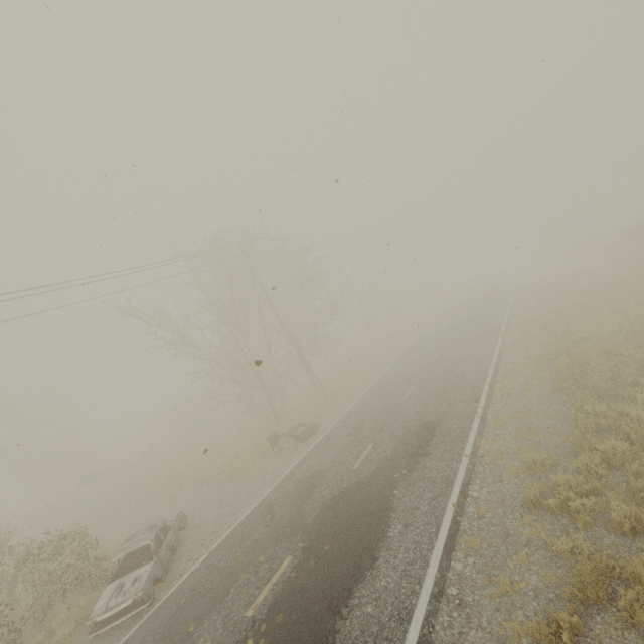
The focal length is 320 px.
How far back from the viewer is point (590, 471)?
6699mm

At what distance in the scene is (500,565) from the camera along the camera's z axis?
595 centimetres

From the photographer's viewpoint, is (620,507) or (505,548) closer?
(620,507)

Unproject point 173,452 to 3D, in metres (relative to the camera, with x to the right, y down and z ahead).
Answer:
(-11.40, 10.01, 24.73)

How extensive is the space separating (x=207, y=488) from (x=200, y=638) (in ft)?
32.9

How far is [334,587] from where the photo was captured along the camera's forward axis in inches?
265

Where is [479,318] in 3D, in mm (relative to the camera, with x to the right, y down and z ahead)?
(11860, -265, 24250)

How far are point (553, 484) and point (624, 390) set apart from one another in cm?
464

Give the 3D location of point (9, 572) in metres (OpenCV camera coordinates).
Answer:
(-11.45, 9.17, 11.80)

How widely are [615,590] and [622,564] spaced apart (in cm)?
44

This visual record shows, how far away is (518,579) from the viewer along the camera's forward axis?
18.3 ft

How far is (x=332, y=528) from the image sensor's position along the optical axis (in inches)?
333

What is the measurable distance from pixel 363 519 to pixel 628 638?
5.10 metres

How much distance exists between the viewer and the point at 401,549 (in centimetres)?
696

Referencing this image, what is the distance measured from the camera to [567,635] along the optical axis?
14.5 feet

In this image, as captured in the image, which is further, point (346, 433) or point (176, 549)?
point (346, 433)

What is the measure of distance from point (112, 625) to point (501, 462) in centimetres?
1125

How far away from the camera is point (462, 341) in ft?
66.2

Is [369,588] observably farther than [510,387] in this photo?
No

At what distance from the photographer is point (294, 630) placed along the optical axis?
615 cm

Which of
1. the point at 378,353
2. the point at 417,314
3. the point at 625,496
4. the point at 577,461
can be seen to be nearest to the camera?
the point at 625,496

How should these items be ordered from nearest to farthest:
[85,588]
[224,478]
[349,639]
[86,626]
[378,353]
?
[349,639], [86,626], [85,588], [224,478], [378,353]
